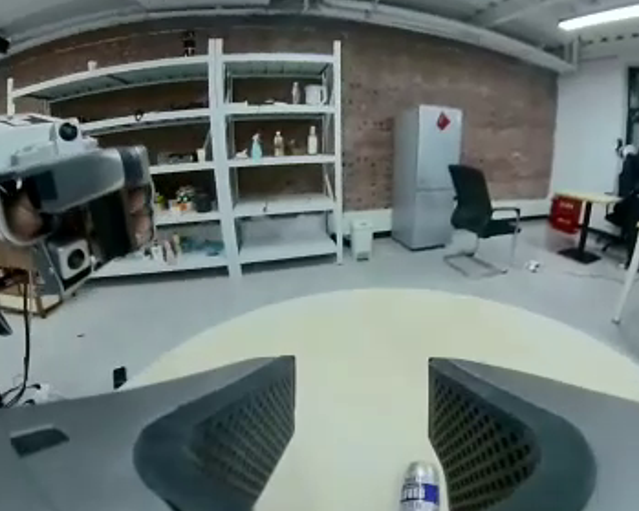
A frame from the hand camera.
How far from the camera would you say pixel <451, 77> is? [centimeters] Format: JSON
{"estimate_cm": 268.8}
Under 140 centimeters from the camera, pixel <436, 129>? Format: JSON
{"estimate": false}
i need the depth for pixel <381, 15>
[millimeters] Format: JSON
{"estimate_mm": 2097}
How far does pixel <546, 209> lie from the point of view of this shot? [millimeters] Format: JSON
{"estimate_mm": 3687}
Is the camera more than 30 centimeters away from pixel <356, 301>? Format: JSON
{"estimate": true}
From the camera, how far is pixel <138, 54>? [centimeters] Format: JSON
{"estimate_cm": 210.3}
